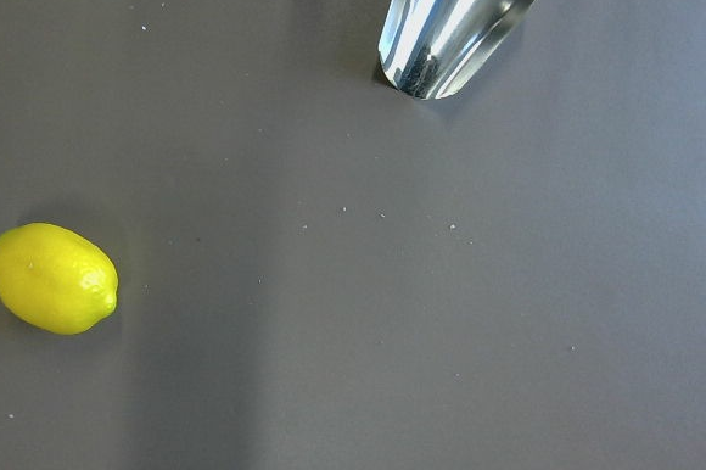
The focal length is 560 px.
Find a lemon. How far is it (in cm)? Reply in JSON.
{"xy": [52, 278], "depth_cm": 35.4}
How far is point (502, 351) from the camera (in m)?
0.395
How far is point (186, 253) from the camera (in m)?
0.406
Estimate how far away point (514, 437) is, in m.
0.390
